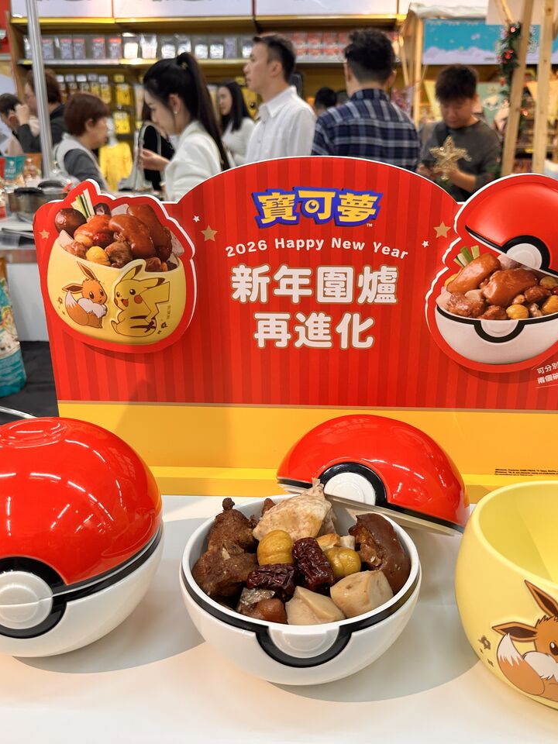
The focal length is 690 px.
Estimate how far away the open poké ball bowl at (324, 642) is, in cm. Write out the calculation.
Endpoints: (180, 592), (420, 592)
True size: about 20.4 cm
Size in the image = 420 - 180 = 240 px
Depth = focal length * true size / size in the image = 690 * 20.4 / 240 = 58.6 cm
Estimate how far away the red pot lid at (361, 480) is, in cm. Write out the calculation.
Endpoints: (280, 461), (468, 512)
True size: about 20.3 cm
Size in the image = sqrt((468 - 280)^2 + (512 - 461)^2) = 195 px
Depth = focal length * true size / size in the image = 690 * 20.3 / 195 = 71.8 cm
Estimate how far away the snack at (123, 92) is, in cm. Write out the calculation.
Endpoints: (121, 75), (123, 106)
True size: about 22.5 cm
Size in the image = sqrt((123 - 121)^2 + (106 - 75)^2) = 31 px
Depth = focal length * true size / size in the image = 690 * 22.5 / 31 = 500.8 cm
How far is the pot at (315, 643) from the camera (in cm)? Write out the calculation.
Endpoints: (181, 592), (420, 592)
True size: about 20.3 cm
Size in the image = 420 - 181 = 239 px
Depth = focal length * true size / size in the image = 690 * 20.3 / 239 = 58.6 cm
